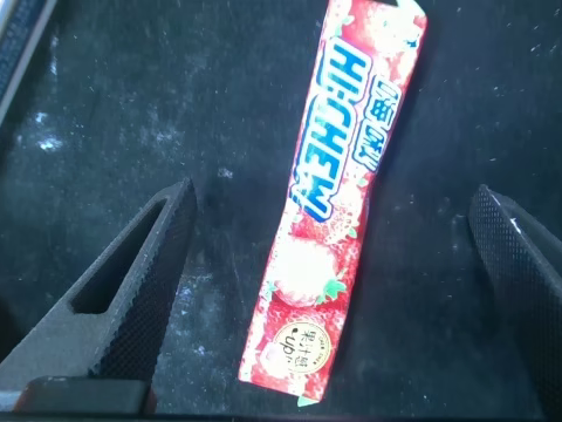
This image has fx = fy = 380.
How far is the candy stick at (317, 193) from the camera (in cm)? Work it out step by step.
True size ≈ 2.6 cm
Opposite edges: (288, 186), (368, 206)
Apparent size = sqrt((368 - 288)^2 + (206 - 186)^2) = 82 px
Distance = focal length * true size / apparent size = 380 * 2.6 / 82 = 12.0 cm
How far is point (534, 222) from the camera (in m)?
0.103
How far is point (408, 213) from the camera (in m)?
0.133
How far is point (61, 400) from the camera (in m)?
0.065
